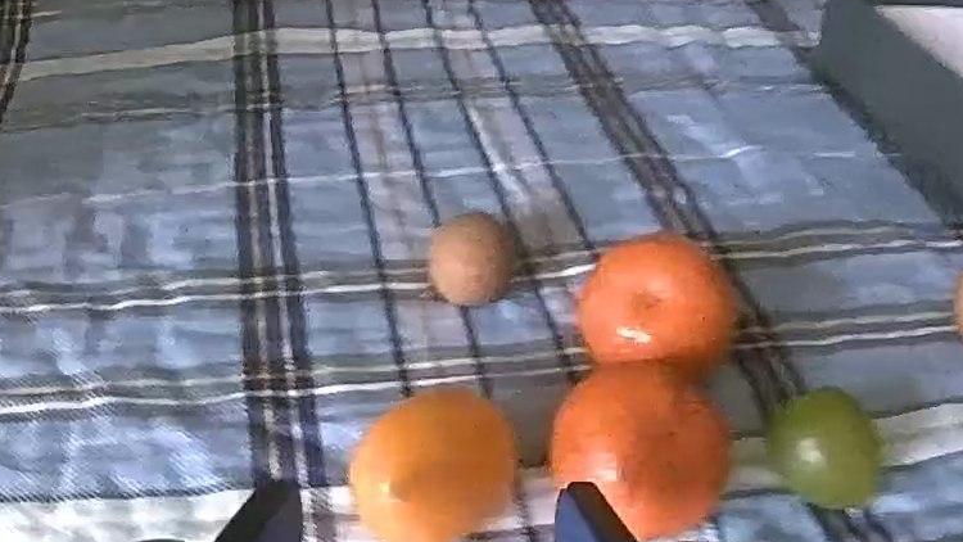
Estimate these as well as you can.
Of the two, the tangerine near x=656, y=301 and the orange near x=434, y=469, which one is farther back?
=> the tangerine
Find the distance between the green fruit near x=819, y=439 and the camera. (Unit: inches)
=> about 8.0 in
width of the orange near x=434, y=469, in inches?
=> about 1.4 in
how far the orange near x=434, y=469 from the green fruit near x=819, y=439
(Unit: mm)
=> about 88 mm
